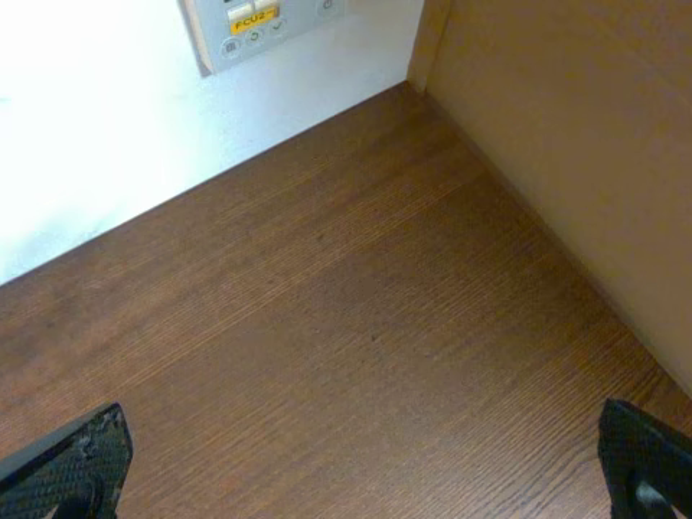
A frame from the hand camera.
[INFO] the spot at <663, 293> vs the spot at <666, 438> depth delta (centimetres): 33.4
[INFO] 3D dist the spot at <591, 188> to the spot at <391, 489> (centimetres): 31.6
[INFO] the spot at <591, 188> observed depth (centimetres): 42.0
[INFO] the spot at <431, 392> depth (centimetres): 40.8
